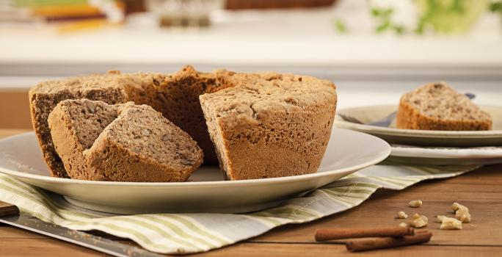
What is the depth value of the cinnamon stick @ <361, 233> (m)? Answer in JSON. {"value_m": 0.759}
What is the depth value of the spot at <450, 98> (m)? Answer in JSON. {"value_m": 1.095}
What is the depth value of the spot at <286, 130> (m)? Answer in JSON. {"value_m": 0.875}
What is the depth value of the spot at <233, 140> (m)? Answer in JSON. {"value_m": 0.852}
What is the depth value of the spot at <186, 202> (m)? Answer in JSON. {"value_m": 0.822}
